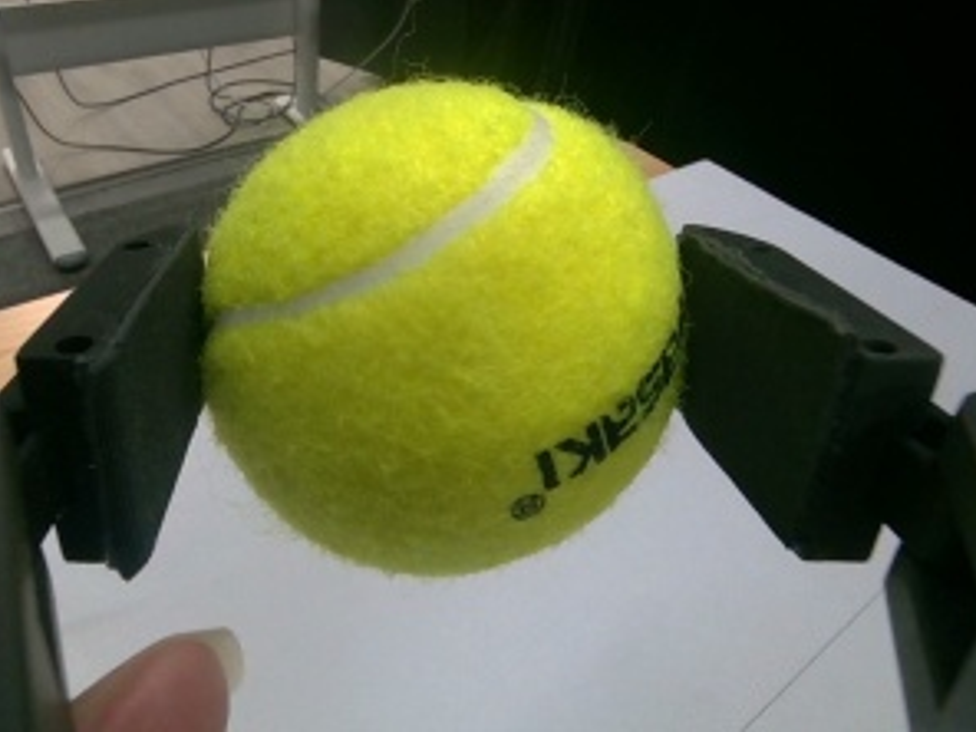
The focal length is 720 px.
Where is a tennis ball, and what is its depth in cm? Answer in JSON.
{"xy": [443, 324], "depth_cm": 6.8}
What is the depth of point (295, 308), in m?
0.074
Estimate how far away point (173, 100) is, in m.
2.199
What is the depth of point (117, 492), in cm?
7.6
